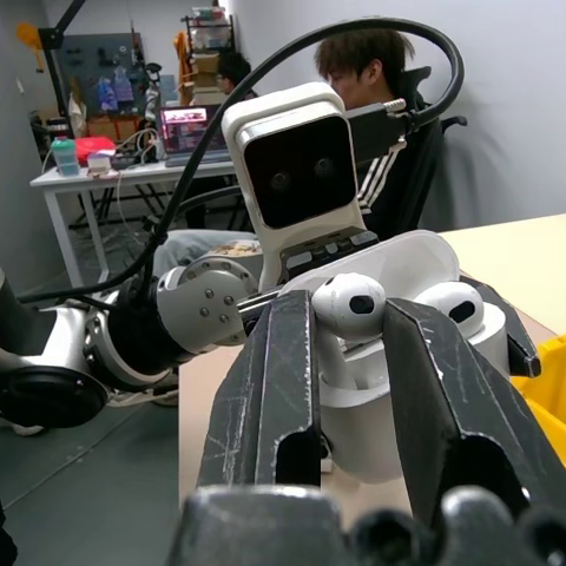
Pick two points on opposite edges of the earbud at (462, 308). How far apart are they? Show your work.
Physical span ≈ 1.5 cm
Endpoints: (432, 286), (481, 321)
Span in the image = √((481 - 432)² + (321 - 286)²) = 60 px
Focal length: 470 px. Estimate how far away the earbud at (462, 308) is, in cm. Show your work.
Depth = focal length × physical span / span in the image = 470 × 1.5 / 60 = 11.8 cm
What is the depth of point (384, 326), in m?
0.10
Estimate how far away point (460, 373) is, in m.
0.07
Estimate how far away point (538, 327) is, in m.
0.51
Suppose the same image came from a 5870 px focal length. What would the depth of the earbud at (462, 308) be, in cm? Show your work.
Depth = focal length × physical span / span in the image = 5870 × 1.5 / 60 = 146.8 cm
